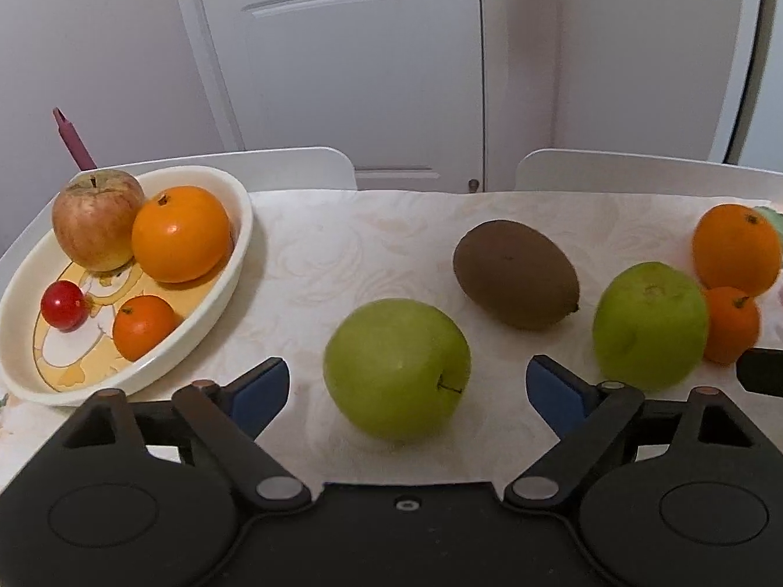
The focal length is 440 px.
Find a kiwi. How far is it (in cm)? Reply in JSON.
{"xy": [516, 273], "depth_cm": 18.8}
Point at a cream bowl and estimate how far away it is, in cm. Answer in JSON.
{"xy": [227, 269], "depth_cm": 20.2}
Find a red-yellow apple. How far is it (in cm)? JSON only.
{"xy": [96, 220], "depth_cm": 21.6}
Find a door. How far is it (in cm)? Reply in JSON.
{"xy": [355, 7], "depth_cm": 96.2}
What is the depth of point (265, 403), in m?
0.128
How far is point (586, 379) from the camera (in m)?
0.179
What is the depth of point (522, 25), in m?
0.938
